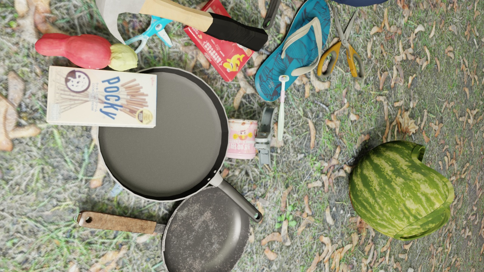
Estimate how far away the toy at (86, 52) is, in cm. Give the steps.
Edges: (34, 44), (138, 59)
Real size ≈ 14.9 cm
Apparent size = √((138 - 34)² + (59 - 44)²) = 105 px
Focal length ≈ 350 px
Depth = focal length · real size / apparent size = 350 · 14.9 / 105 = 49.7 cm
